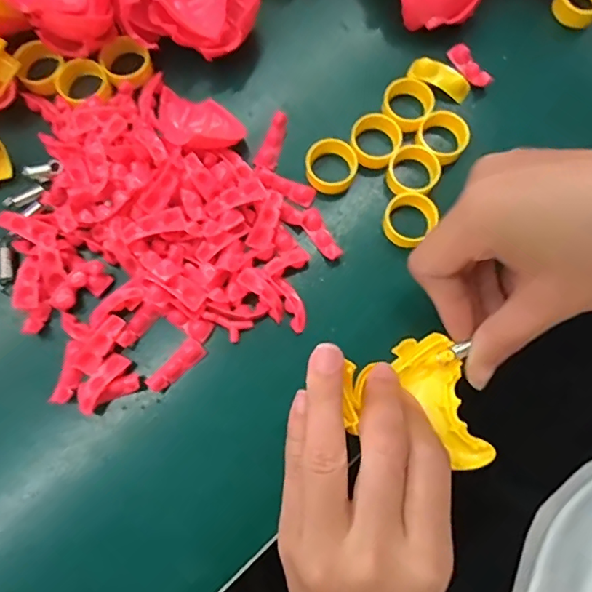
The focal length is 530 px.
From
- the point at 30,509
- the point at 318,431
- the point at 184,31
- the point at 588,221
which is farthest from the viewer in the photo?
the point at 184,31

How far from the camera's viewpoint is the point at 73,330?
0.25 metres

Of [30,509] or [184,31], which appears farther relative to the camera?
[184,31]

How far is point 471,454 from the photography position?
0.22 meters

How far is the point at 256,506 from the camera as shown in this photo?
23.9cm

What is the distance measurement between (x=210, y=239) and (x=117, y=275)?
5.0 centimetres

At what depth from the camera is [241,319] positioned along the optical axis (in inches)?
9.87

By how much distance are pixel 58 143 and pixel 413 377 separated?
207 mm

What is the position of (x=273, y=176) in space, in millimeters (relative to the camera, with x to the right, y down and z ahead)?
(-11, -60, 266)

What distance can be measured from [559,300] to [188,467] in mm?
172

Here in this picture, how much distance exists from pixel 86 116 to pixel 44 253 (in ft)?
0.24

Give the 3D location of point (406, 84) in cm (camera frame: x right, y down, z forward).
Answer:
(5.8, -11.1, 27.7)

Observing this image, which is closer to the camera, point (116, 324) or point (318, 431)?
point (318, 431)

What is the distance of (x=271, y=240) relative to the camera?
0.26 m

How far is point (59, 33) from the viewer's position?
26.1 cm

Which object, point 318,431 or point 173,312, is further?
point 173,312

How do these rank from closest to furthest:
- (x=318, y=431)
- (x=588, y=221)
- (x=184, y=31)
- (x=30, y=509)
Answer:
1. (x=588, y=221)
2. (x=318, y=431)
3. (x=30, y=509)
4. (x=184, y=31)

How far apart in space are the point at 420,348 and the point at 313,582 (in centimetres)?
10.7

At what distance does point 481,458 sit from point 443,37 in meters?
0.22

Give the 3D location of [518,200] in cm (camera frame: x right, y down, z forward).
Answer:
(7.8, -3.3, 18.5)

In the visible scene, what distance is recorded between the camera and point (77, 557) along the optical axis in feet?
0.77

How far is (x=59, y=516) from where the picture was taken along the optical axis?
0.24m

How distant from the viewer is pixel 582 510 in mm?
273
